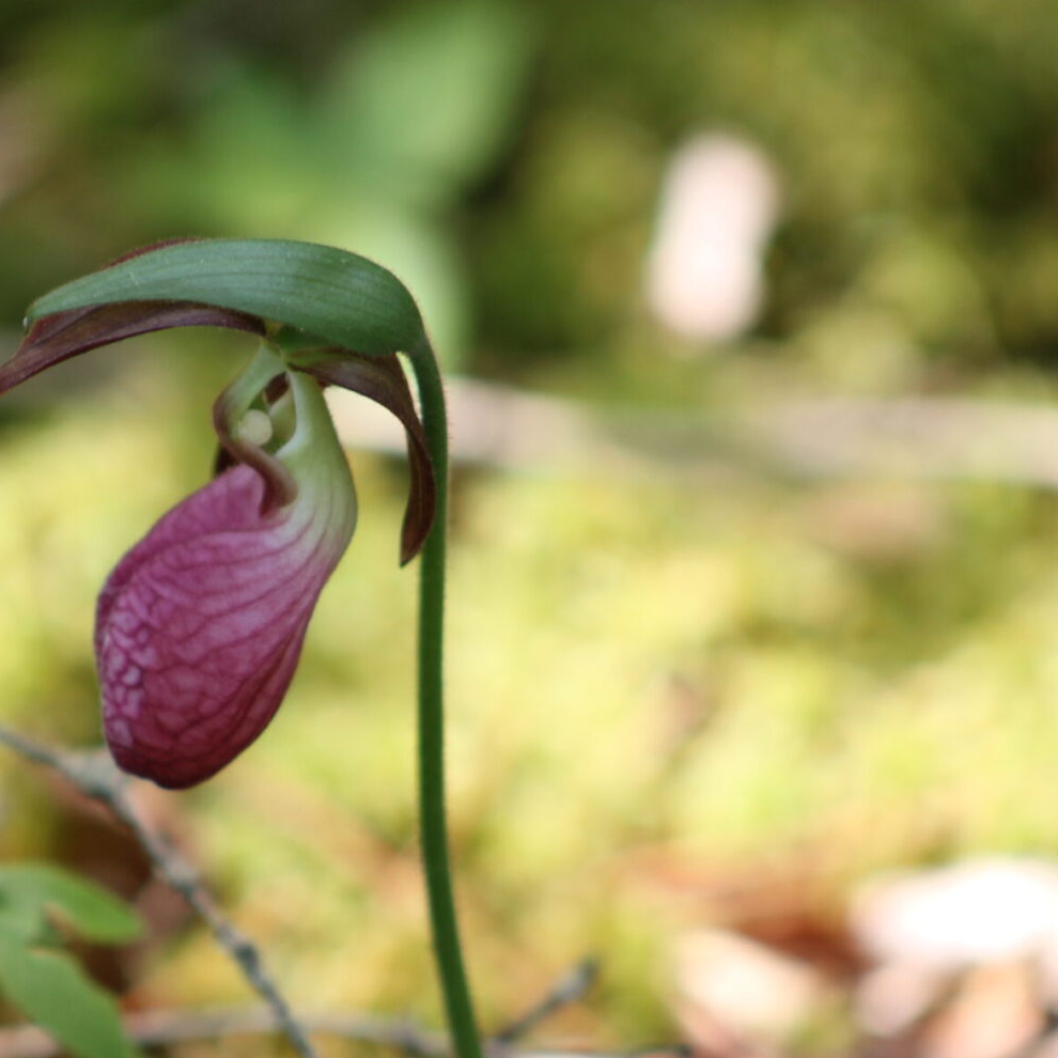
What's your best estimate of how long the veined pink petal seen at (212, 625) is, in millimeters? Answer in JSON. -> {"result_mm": 47}
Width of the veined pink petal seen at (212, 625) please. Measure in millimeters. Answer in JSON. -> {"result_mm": 25}
